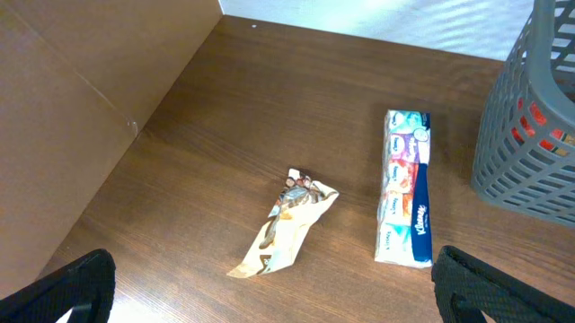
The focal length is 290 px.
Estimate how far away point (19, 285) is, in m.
0.521
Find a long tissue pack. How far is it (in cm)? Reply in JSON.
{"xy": [404, 189], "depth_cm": 46.1}
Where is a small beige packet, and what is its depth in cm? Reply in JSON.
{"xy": [286, 221], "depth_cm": 46.4}
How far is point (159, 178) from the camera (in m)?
0.607
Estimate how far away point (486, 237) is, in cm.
46.5
